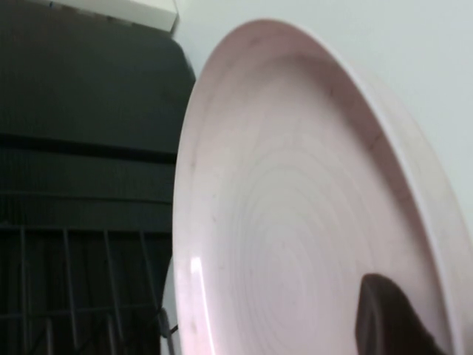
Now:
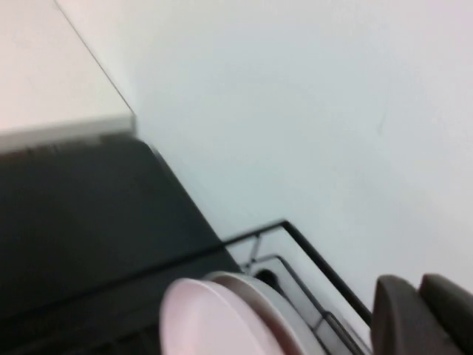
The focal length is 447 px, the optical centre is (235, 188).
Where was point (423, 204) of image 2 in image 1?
out of view
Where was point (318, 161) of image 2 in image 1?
[412, 86]
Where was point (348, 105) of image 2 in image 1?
out of view
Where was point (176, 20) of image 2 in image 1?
out of view
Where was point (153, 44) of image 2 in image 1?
out of view
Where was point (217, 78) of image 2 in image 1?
out of view
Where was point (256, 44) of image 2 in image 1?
out of view
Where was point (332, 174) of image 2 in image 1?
[428, 107]
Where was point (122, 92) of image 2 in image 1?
out of view
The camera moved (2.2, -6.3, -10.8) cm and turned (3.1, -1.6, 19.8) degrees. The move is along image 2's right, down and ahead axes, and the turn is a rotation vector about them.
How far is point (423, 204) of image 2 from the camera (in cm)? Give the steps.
In image 1: out of view, so can't triangulate
Estimated depth ≈ 31.8 cm
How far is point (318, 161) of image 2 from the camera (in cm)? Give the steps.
In image 1: (412, 86)
Lens distortion: small
With the camera's turn undone = (412, 86) rotated by (-3.1, 1.6, -19.8) degrees = (383, 54)
Parallax in y = 54 - 161 = -107 px
Pixels from centre = 54 - 188 = -134 px
Depth = (focal length · move down - pixels from centre · move ahead) / parallax = (447 · (-6.3) - (-134) · (-10.8)) / (-107) = (-2816.1 - 1447.2) / (-107) = -4263.3 / (-107) = 39.8 cm
